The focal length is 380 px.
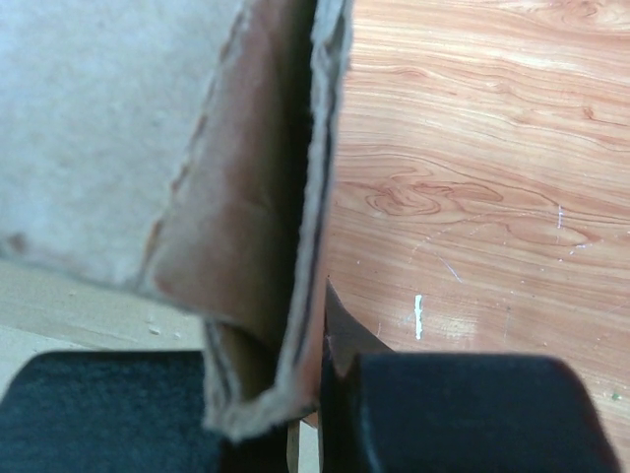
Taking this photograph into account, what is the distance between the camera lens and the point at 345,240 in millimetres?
244

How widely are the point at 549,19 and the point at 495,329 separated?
8.25 inches

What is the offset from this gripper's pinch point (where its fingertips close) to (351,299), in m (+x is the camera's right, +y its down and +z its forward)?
(0.031, 0.020, 0.086)

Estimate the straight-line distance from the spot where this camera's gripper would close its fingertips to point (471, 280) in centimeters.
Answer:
12.7

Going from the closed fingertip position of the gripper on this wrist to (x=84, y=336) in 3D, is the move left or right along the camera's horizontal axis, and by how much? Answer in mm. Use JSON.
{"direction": "left", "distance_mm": 148}

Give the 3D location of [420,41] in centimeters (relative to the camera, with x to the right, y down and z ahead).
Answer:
(7.6, -13.5, 26.6)

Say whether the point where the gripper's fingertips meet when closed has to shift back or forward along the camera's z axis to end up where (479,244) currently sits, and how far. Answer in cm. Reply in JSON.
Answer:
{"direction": "forward", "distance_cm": 8.1}

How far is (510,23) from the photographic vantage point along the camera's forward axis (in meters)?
0.259

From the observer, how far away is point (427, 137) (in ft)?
0.821

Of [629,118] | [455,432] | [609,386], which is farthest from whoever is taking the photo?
[629,118]

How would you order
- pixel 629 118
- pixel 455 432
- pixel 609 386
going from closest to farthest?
pixel 455 432
pixel 609 386
pixel 629 118

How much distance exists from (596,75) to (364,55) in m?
0.149

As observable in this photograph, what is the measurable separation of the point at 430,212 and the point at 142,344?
204 millimetres

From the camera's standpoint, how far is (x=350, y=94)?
0.266 m

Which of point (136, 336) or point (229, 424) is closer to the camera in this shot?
point (229, 424)

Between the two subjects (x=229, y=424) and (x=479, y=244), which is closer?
(x=229, y=424)

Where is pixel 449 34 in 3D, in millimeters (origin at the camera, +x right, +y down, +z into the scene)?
(95, -139, 264)

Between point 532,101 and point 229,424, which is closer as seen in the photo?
point 229,424

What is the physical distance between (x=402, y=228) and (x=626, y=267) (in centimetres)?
12.6

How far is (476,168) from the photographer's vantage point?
24.1 cm

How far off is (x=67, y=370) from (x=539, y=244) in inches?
9.72

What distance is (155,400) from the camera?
0.031 meters

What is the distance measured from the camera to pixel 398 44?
26.9cm

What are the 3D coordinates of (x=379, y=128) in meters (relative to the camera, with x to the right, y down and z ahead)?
(0.045, -0.071, 0.257)

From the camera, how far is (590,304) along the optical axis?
0.699 feet

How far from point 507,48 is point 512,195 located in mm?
104

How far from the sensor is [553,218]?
22.7cm
